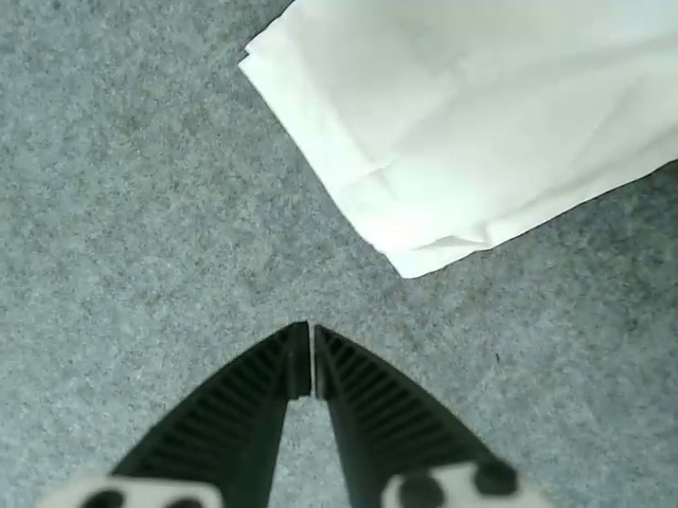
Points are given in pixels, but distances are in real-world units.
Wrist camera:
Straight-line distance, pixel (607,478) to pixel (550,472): 2.6 centimeters.
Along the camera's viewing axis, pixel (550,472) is 24.0 centimeters out.
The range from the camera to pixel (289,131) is 22.2 centimeters.
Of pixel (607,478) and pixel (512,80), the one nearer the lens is pixel (512,80).
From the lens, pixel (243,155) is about 22.9 centimeters away.
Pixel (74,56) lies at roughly 23.4 centimeters from the camera.
